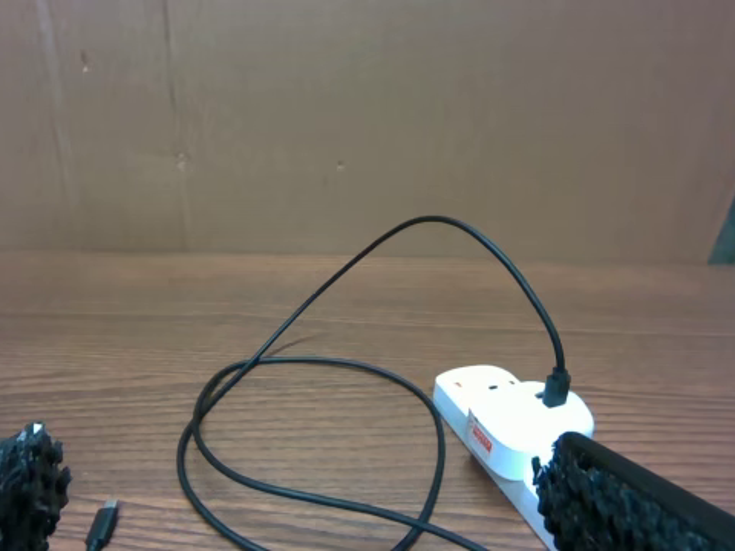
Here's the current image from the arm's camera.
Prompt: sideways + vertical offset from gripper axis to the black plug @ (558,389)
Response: 142 mm to the right, 109 mm down

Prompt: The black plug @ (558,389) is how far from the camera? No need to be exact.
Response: About 287 mm

